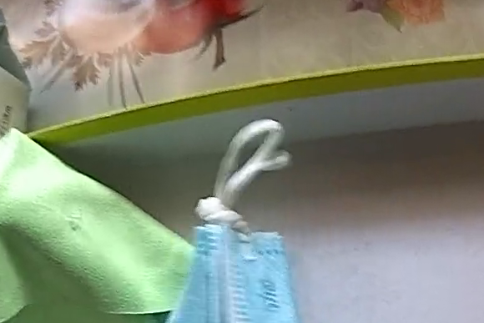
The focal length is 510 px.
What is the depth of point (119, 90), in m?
0.219
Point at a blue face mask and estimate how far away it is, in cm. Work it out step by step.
Pixel: (236, 288)
Edges: (169, 320), (296, 313)
Span in the image = √((296 − 169)² + (320 − 313)²) = 127 px
Physical span ≈ 3.8 cm
Distance from the camera = focal length × physical span / span in the image = 510 × 3.8 / 127 = 15.3 cm
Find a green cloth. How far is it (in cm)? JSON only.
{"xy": [55, 265], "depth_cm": 16.1}
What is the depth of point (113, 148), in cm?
18.3
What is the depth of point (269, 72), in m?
0.196
